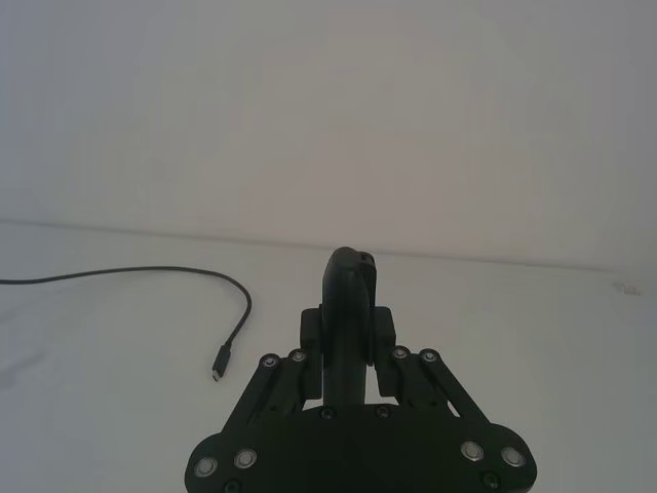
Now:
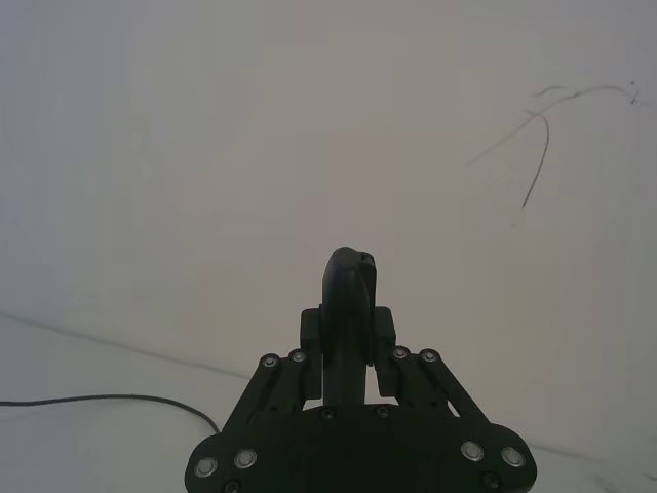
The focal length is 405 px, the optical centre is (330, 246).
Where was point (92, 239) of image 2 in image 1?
[59, 117]
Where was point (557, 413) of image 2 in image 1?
[580, 229]
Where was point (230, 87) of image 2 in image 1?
out of view
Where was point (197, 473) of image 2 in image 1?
on the gripper
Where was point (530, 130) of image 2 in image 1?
out of view
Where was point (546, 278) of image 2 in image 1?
[567, 77]
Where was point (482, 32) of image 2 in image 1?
out of view
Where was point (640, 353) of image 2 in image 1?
out of view
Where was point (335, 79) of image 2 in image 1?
out of view
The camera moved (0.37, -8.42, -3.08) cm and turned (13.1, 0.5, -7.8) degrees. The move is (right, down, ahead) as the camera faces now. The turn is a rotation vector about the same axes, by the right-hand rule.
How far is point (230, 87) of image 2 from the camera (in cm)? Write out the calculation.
In image 1: out of view, so can't triangulate
Depth ≈ 49.6 cm
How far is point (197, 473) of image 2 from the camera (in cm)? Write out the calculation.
In image 1: it moves with the camera, so can't triangulate
Depth ≈ 9.6 cm
